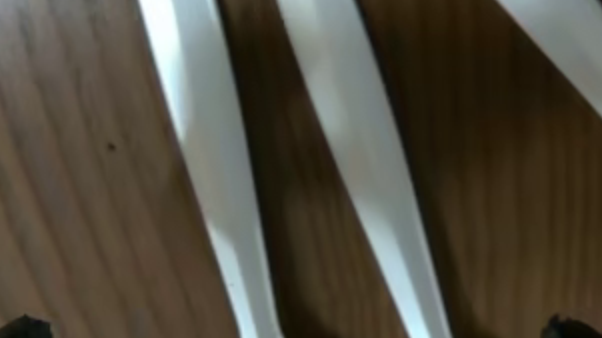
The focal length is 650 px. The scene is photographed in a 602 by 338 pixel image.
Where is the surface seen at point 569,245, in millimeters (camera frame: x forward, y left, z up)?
(127, -51, -14)

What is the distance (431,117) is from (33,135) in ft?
0.23

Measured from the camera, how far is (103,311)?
0.14 meters

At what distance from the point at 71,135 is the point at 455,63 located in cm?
6.7

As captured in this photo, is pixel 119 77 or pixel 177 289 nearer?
pixel 119 77

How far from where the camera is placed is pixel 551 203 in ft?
0.40

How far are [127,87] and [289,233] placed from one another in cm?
4.1

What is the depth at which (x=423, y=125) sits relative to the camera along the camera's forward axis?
0.368 ft

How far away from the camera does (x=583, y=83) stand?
0.352 ft

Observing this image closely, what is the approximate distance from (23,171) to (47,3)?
1.31 inches

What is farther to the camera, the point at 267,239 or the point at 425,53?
the point at 267,239

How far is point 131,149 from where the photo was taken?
11.5 cm

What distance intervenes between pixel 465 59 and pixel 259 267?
0.179 feet

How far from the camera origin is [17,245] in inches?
5.00

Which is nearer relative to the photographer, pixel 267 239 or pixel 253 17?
pixel 253 17

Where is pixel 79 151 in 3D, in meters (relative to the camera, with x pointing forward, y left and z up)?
(0.115, 0.040, 0.003)

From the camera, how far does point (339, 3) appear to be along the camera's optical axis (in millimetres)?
99

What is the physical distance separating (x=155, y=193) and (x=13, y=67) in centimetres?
3.3

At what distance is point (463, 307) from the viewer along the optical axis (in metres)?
0.14

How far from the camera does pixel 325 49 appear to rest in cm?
10.3

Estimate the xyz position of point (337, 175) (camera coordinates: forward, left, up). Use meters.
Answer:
(0.118, -0.006, -0.001)
